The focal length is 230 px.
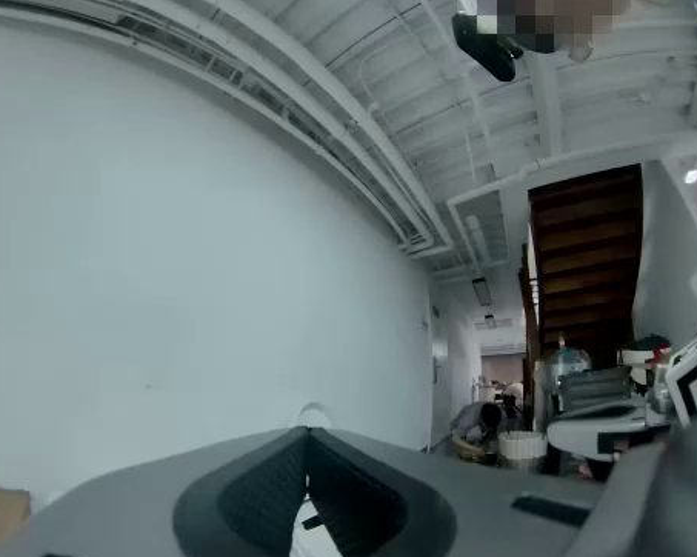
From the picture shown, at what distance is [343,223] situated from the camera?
5.760 feet

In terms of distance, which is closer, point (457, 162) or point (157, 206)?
point (157, 206)

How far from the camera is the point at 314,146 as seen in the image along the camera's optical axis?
1.415 metres

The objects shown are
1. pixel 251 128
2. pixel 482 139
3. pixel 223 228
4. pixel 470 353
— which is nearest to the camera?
pixel 223 228

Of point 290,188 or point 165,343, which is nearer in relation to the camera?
point 165,343

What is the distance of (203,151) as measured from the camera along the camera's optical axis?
0.916 meters

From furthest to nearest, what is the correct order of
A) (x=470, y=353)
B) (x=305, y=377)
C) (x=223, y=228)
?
(x=470, y=353) > (x=305, y=377) > (x=223, y=228)

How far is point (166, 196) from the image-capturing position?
0.728 meters

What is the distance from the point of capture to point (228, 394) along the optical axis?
72.7cm

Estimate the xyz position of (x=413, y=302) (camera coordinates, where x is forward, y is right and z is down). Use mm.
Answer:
(2559, 713, 251)

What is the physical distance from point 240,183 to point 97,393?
1065 mm

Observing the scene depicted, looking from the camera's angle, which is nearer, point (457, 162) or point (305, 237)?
point (305, 237)

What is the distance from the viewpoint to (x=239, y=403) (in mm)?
752

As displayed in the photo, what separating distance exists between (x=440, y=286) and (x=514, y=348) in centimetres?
502.7

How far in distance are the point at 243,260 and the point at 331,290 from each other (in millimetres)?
603

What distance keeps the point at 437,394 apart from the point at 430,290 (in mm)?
1388

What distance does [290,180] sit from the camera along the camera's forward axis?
1.375 metres

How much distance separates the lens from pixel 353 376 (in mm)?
1387

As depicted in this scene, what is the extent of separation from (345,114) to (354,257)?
38.90 inches

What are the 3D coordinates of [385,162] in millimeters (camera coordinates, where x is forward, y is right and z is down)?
(1697, 289, -861)

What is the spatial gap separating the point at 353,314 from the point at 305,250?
0.544 m

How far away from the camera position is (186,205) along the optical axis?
2.601ft

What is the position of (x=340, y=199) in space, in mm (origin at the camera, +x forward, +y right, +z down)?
(1816, -49, -622)
